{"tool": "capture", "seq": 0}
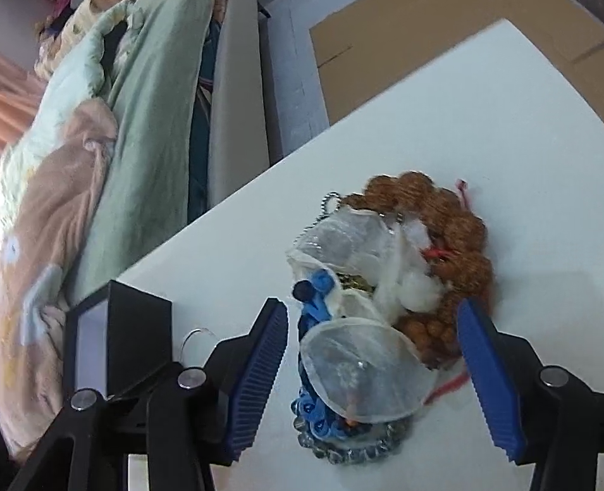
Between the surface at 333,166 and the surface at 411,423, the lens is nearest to the surface at 411,423.
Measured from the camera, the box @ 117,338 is 25.9 cm away.
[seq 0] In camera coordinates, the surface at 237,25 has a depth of 107.5 cm.
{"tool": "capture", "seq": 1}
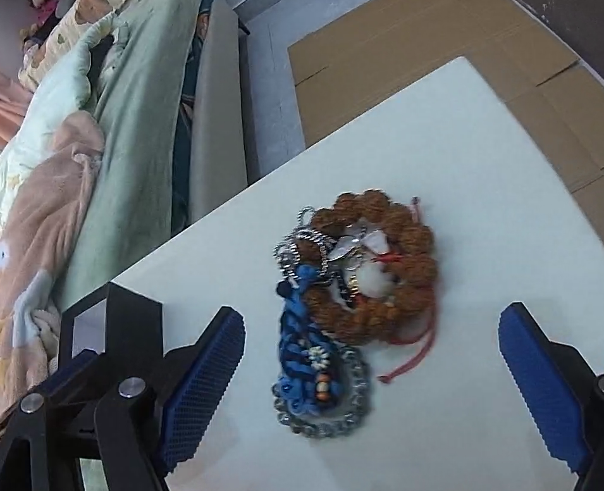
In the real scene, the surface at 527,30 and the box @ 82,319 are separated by 103.6 cm, point to point.
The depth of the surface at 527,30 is 72.0 cm.
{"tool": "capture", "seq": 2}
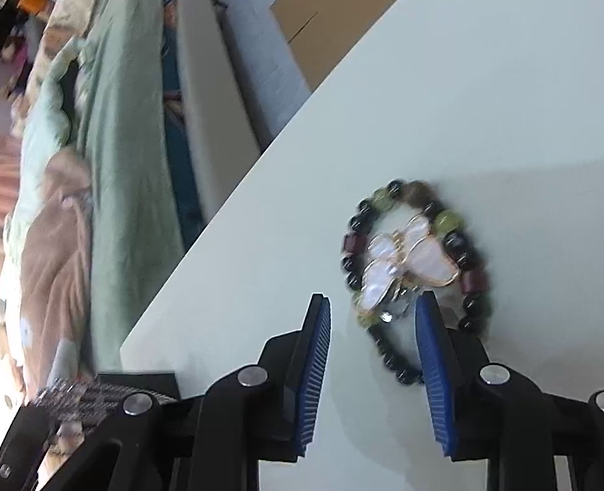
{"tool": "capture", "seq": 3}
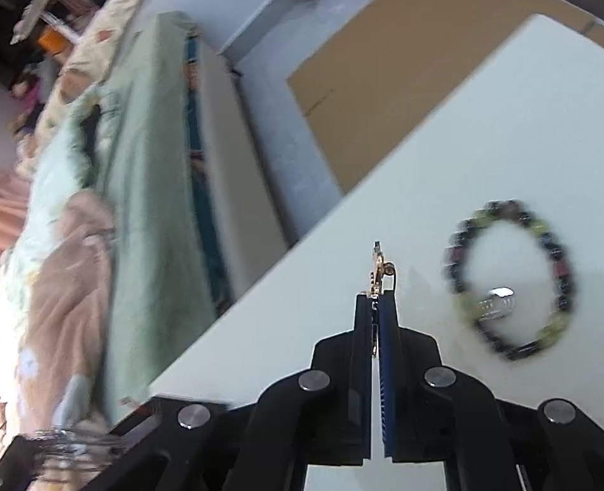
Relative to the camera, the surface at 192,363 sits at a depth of 31.0 cm.
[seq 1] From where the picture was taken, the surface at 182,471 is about 26.5 cm away.
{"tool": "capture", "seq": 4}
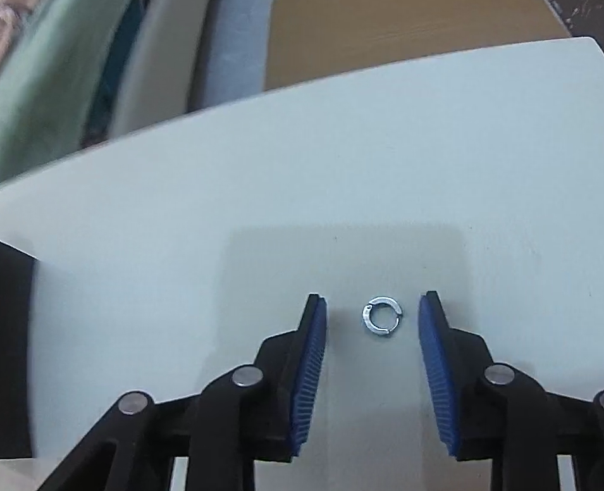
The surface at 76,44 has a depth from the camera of 37.9 cm.
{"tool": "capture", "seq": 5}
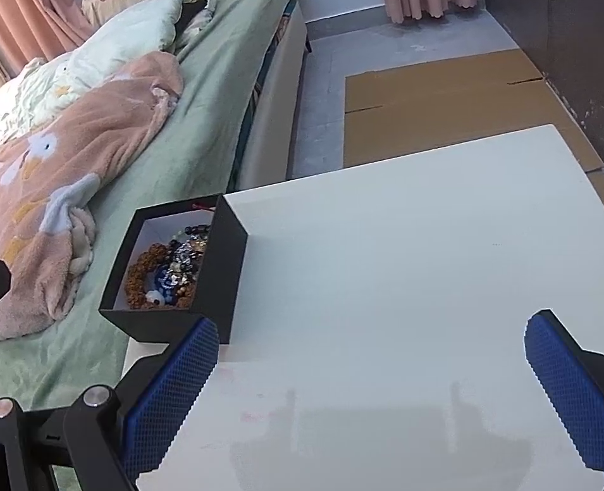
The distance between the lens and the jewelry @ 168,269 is 35.6 cm.
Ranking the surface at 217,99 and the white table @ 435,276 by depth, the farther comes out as the surface at 217,99.
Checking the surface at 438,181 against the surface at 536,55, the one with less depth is the surface at 438,181.
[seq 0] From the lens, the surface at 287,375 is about 22.2 cm away.
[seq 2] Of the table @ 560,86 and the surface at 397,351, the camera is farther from the surface at 397,351.
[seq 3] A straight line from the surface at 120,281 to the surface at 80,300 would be 9.1 cm long.
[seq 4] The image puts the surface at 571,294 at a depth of 11.3 cm.
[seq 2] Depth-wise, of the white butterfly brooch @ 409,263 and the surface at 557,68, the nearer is the surface at 557,68.
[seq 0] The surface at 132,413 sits 8.0 cm from the camera.
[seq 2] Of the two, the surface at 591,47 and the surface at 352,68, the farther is the surface at 352,68.
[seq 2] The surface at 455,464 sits 11.6 cm from the camera.
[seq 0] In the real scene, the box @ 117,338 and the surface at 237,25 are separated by 111.2 cm, point to point.
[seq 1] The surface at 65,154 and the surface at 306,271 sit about 60.4 cm from each other.
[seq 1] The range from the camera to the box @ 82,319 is 34.7 cm.
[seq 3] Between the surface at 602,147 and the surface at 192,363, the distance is 32.2 cm.
